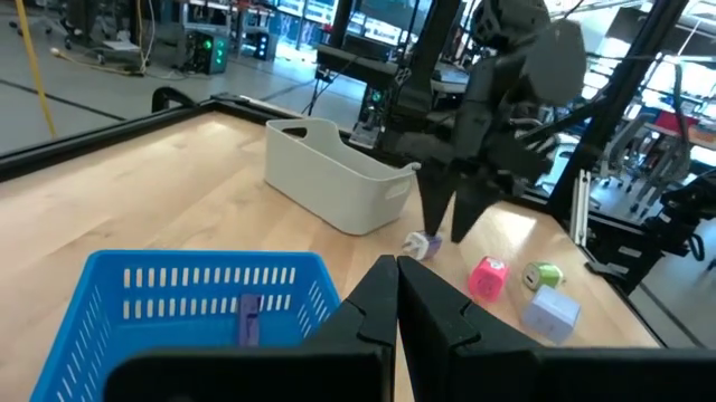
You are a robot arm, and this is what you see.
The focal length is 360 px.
(1) To keep the red cube at (488,277) in view, which half of the photo should you cover, the left or right?
Solution: left
(2) Where, right or left, would the blue basket at (154,297) be in a top-bottom flipped copy of the picture?
Solution: left
